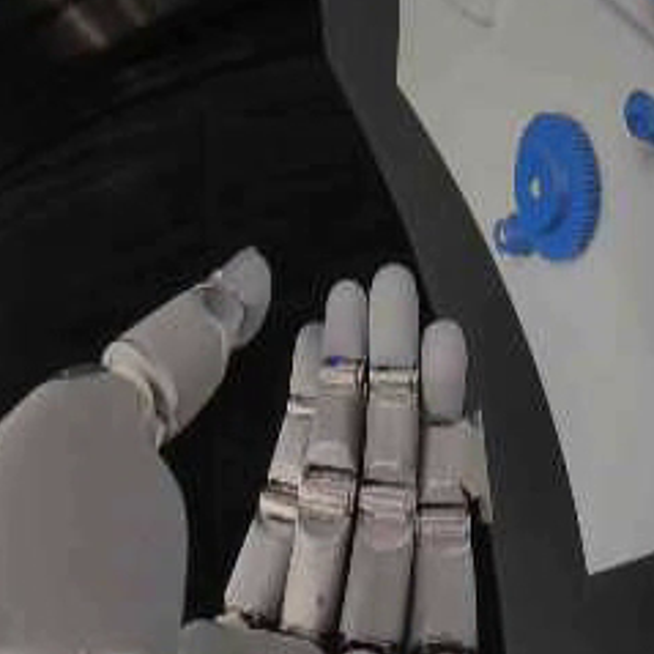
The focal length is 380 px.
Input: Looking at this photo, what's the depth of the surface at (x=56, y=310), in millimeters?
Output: Its depth is about 706 mm.
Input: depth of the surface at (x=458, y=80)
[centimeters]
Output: That's 27.0 cm.
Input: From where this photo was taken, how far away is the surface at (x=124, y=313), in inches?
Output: The surface at (x=124, y=313) sits about 27.4 in away.
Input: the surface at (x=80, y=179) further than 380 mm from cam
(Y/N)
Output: Y
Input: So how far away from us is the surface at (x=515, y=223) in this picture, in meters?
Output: That's 0.209 m.
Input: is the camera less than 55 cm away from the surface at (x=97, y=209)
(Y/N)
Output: N
